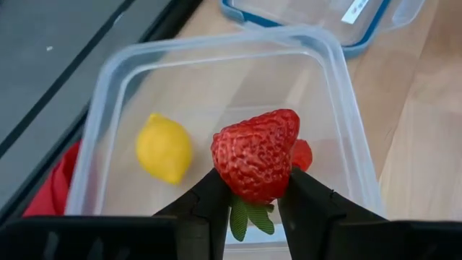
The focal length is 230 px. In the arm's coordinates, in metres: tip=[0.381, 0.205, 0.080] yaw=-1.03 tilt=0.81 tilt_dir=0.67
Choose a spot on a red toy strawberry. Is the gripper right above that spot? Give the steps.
Red toy strawberry: at (257, 153)
Where the gripper would land: (254, 172)
Offset right in the image ≈ 0.003 m
Offset up in the image ≈ -0.005 m, after correcting for the viewing angle (in raw pixels, the point is above the landing spot)
Image right, in the arm's axes = (cos(yaw), sin(yaw)) = (cos(-1.03), sin(-1.03)) = (0.515, -0.857)
Image up, in the arm's axes = (-sin(yaw), cos(yaw)) = (0.857, 0.515)
Move = offset right × image right + offset up × image up = 0.003 × (0.515, -0.857) + (-0.005) × (0.857, 0.515) = (-0.003, -0.005) m
New position = tip + move = (0.381, 0.205) + (-0.003, -0.005) = (0.378, 0.200) m
Length of the move = √((-0.003)² + (-0.005)²) = 0.006 m
Lined up (within 0.02 m)? 0.006 < 0.02, so yes
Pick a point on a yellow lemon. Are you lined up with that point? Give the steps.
Yellow lemon: at (165, 147)
Where the gripper would land: (254, 172)
Offset right in the image ≈ -0.065 m
Offset up in the image ≈ 0.033 m
Image right, in the arm's axes = (cos(yaw), sin(yaw)) = (cos(-1.03), sin(-1.03)) = (0.515, -0.857)
Image up, in the arm's axes = (-sin(yaw), cos(yaw)) = (0.857, 0.515)
Move = offset right × image right + offset up × image up = -0.065 × (0.515, -0.857) + 0.033 × (0.857, 0.515) = (-0.005, 0.073) m
New position = tip + move = (0.381, 0.205) + (-0.005, 0.073) = (0.376, 0.278) m
Length of the move = √((-0.005)² + 0.073²) = 0.073 m
Lined up (within 0.02 m)? 0.073 ≥ 0.02, so no
